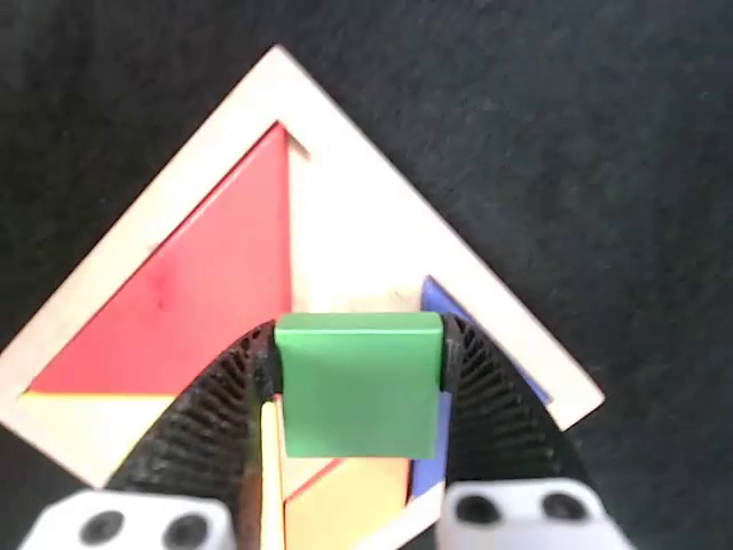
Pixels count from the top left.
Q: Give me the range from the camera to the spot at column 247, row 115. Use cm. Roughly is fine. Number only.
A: 12
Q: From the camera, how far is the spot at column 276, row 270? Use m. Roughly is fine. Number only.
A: 0.13
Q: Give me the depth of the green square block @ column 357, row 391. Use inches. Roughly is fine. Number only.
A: 5
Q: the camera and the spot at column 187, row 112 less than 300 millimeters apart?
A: Yes.
